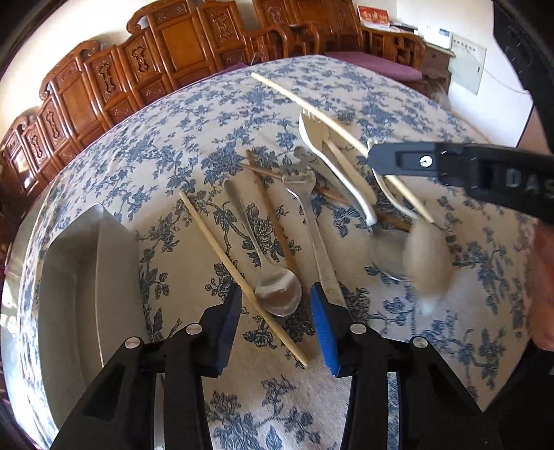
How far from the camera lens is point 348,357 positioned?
6.3 cm

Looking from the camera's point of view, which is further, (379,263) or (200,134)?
(200,134)

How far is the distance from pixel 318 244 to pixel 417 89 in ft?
3.91

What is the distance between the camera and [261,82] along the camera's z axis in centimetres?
36.5

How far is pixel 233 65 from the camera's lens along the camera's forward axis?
0.89 metres

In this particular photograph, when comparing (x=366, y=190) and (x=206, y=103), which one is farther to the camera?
(x=206, y=103)

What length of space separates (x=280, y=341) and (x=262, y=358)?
0.02 metres

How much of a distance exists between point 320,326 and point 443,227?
0.14 m

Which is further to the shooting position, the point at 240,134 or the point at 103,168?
the point at 103,168

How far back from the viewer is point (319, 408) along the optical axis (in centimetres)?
9.5

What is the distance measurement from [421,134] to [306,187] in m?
0.20

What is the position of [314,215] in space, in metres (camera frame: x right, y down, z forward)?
(0.029, -0.016, 0.165)

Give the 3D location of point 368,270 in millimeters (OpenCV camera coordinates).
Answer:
(64, 24, 137)

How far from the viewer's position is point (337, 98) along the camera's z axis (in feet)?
0.93

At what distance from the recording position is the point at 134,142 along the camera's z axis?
0.32 metres

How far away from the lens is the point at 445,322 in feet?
0.35

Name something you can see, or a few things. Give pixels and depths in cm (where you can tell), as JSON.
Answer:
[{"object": "metal spoon", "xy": [278, 294], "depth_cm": 12.3}, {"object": "metal tray", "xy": [86, 277]}, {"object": "metal fork", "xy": [305, 193], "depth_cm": 16.2}]

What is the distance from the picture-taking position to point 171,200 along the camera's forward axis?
204 mm
